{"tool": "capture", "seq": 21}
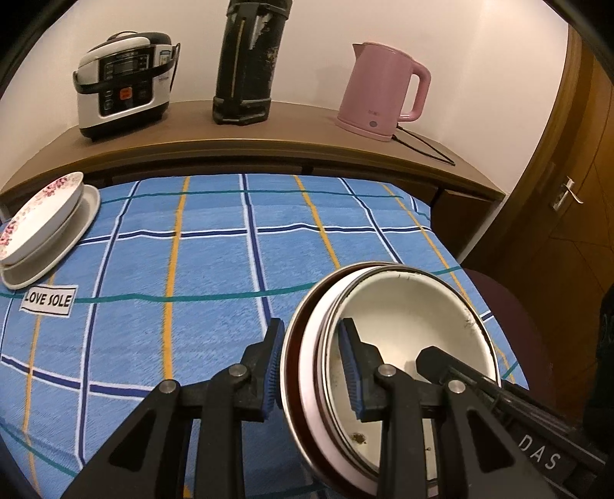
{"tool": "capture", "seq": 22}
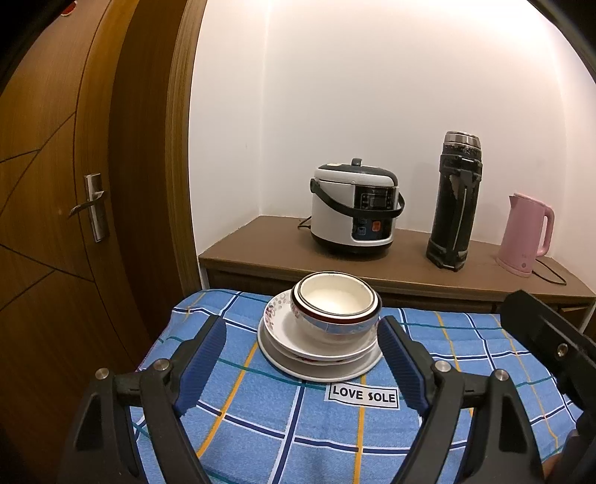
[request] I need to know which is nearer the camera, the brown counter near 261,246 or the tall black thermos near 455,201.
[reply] the tall black thermos
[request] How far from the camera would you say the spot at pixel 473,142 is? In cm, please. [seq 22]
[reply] The spot at pixel 473,142 sits about 36.5 cm away.
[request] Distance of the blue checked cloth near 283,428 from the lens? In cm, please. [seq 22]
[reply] Somewhere near 20.1 cm.
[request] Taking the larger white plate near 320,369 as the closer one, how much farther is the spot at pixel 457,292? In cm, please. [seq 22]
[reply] Approximately 12.6 cm.
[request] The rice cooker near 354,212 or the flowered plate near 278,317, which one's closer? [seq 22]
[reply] It's the flowered plate.
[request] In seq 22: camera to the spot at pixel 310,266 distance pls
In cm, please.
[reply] Looks like 47.0 cm.
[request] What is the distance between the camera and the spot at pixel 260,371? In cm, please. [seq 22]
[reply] Somewhere near 27.5 cm.
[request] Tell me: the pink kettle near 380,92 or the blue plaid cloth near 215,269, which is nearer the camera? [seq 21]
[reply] That would be the blue plaid cloth.
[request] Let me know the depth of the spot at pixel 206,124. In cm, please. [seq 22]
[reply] Approximately 42.4 cm.
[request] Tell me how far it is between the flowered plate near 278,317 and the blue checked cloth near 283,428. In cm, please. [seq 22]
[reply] Roughly 17.6 cm.
